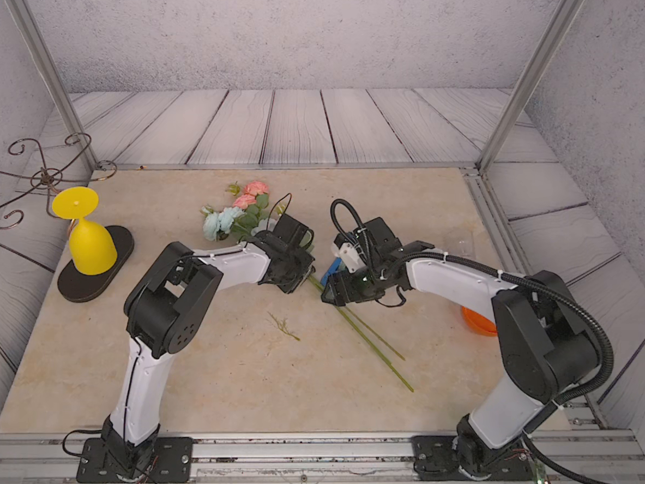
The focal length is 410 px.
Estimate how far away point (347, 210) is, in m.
0.789
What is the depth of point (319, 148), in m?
1.230
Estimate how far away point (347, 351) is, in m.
0.883
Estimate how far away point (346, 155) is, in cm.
125.5
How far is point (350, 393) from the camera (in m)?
0.826
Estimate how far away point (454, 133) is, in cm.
119.3
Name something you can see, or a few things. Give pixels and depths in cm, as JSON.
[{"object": "wrought iron scroll stand", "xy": [43, 177], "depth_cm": 76.7}, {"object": "yellow plastic goblet", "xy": [90, 246], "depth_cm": 76.8}]
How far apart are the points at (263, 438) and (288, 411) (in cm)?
6.8
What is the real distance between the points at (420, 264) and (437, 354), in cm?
34.8
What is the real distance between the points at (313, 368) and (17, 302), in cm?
65.6
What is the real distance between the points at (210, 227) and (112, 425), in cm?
50.0
